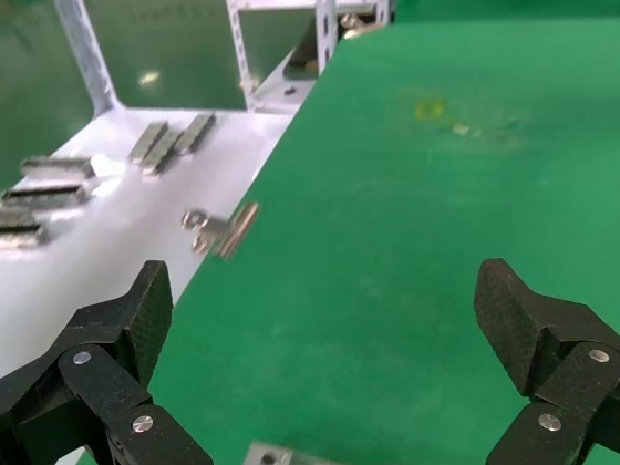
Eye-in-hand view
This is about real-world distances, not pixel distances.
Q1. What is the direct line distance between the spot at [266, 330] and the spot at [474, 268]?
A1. I'd say 175 millimeters.

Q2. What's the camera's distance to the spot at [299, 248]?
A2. Depth: 431 millimeters.

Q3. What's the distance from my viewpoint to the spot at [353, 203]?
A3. It's 469 millimeters away.

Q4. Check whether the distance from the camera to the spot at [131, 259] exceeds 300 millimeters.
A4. yes

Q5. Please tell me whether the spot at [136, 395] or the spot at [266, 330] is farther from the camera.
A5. The spot at [266, 330] sits farther back.

